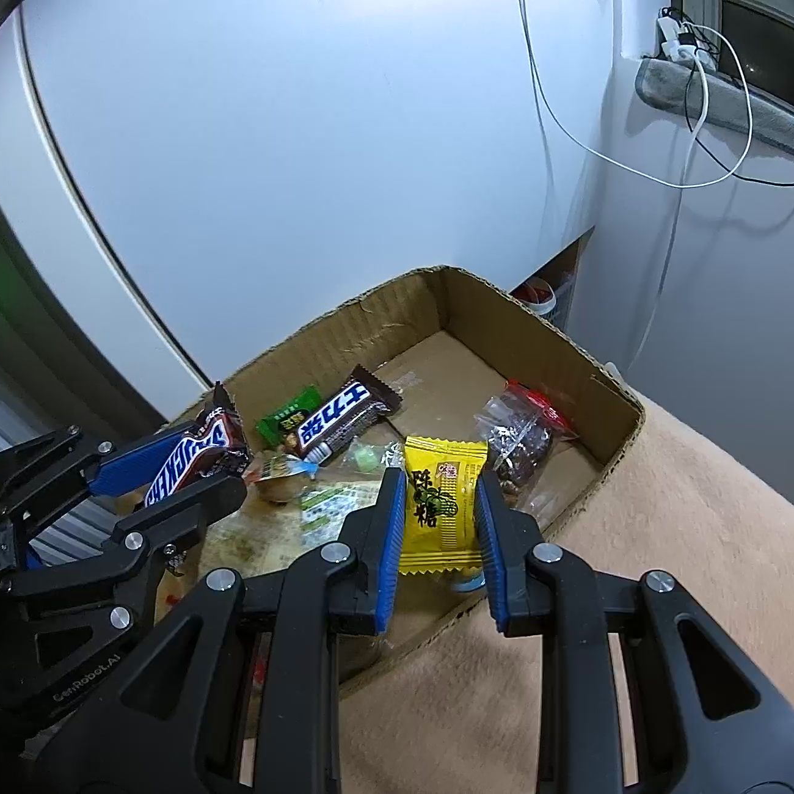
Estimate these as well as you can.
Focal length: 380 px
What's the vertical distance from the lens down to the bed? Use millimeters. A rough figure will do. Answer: 204 mm
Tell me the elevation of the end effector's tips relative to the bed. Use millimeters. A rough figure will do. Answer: 78 mm
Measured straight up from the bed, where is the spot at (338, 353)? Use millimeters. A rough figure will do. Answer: 31 mm
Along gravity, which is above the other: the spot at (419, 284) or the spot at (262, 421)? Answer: the spot at (419, 284)
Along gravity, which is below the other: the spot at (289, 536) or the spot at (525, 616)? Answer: the spot at (289, 536)
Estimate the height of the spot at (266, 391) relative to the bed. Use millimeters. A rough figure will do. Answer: 38 mm
